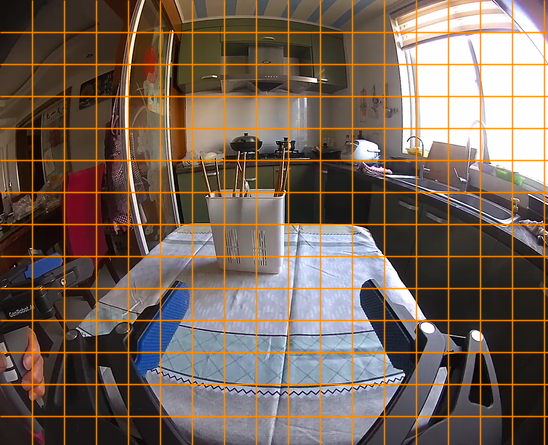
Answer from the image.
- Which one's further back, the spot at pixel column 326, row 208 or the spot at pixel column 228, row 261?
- the spot at pixel column 326, row 208
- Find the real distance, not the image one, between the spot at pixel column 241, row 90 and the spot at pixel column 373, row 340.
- roughly 2.453 m
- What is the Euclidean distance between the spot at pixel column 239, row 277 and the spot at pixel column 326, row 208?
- roughly 1.485 m
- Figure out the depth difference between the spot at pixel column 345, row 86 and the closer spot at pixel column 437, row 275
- roughly 1.147 m
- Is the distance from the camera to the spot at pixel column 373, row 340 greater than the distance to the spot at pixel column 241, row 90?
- no
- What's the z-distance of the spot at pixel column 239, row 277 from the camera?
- roughly 0.408 m
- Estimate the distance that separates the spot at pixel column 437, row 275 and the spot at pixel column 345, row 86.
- roughly 2.068 m
